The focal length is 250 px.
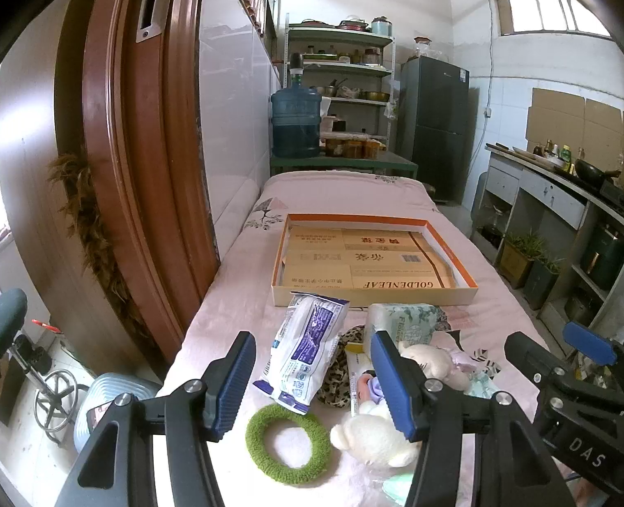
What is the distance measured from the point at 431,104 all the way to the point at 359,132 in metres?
0.795

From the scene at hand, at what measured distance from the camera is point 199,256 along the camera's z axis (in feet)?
1.096

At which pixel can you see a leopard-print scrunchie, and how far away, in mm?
(338, 378), 211 mm

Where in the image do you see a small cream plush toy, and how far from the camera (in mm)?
[373, 436], 132 mm

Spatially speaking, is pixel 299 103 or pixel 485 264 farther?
pixel 299 103

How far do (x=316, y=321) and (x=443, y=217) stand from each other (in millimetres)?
564

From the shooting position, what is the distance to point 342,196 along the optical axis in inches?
27.87

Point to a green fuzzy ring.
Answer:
(288, 444)

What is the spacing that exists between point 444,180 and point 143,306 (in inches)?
104.76

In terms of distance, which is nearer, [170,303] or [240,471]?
[240,471]

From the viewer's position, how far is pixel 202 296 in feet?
1.134

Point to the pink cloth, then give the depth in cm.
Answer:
(235, 312), 31.5 cm

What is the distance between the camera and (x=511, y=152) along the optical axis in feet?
3.522

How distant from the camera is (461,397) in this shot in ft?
0.202

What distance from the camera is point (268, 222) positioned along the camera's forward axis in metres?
0.549

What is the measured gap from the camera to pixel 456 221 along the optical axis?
6.650 ft

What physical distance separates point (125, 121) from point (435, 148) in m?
2.500

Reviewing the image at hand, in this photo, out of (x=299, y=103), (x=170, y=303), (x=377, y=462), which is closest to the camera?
(x=377, y=462)

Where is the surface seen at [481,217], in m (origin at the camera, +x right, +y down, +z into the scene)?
(1.225, -0.282, 1.526)

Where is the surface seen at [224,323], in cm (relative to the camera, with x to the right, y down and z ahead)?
(-11.0, 8.8, 29.7)

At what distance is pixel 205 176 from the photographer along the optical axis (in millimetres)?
339
